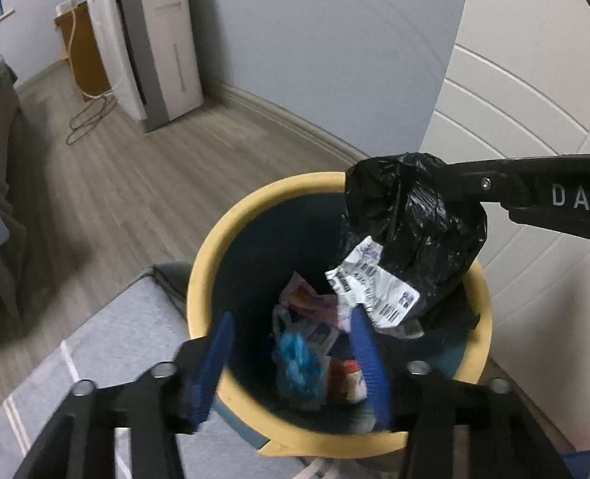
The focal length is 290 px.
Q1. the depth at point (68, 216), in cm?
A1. 59.2 centimeters

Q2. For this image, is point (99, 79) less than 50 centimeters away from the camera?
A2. No

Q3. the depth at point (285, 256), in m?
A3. 0.346 meters

